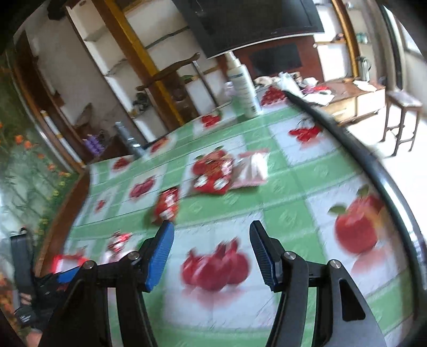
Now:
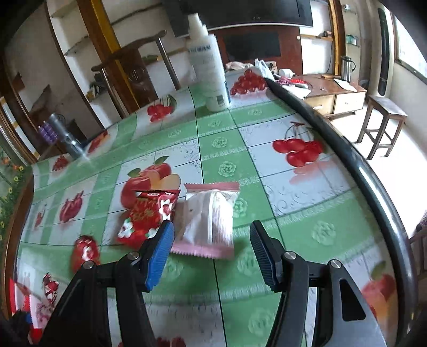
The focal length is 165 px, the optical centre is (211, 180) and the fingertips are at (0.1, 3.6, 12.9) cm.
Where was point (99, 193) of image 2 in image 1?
[172, 173]
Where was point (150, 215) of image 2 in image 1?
[218, 171]
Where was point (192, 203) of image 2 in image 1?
[243, 162]
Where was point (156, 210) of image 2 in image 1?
[222, 168]
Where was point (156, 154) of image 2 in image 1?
[214, 145]
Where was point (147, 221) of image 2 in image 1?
[216, 174]
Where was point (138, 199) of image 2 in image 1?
[208, 165]
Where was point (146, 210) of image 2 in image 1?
[215, 169]
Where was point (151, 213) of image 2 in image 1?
[219, 169]
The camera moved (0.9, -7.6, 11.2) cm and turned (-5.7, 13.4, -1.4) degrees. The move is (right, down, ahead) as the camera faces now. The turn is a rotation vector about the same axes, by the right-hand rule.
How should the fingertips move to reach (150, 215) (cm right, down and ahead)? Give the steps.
Match in image 1: (218, 171)
Lens distortion: small
Without the rotation = (218, 171) rotated by (5.7, -13.4, 1.4) degrees = (179, 154)
Parallax in y = 154 - 215 = -61 px
Pixels from centre = 154 - 180 = -26 px
Depth = (focal length * move down - pixels from centre * move ahead) / parallax = (165 * (-7.6) - (-26) * 11.2) / (-61) = (-1254 - (-291.2)) / (-61) = -962.8 / (-61) = 15.8 cm
Right of the camera ≈ -6.1 cm
Down from the camera ≈ 3.6 cm
Offset = (right, down, depth) - fingertips = (-6.1, 3.6, 15.8) - (0.1, 3.6, 12.9) = (-6.2, 0.0, 2.9) cm
Is that point where the fingertips would close? no
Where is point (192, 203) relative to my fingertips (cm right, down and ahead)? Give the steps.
Match in image 1: (243, 162)
Lens distortion: small
Without the rotation = (243, 162) rotated by (5.7, -13.4, 1.4) degrees = (205, 146)
Parallax in y = 146 - 203 = -57 px
Pixels from centre = 146 - 180 = -34 px
Depth = (focal length * move down - pixels from centre * move ahead) / parallax = (165 * (-7.6) - (-34) * 11.2) / (-57) = (-1254 - (-380.8)) / (-57) = -873.2 / (-57) = 15.3 cm
Right of the camera = (x - centre x) * depth / focal length = (192 - 211) * 15.3 / 165 = -1.8 cm
Down from the camera = (y - centre y) * depth / focal length = (203 - 180) * 15.3 / 165 = 2.1 cm
Offset = (right, down, depth) - fingertips = (-1.8, 2.1, 15.3) - (0.1, 3.6, 12.9) = (-1.9, -1.5, 2.4) cm
Is that point where the fingertips would close? no
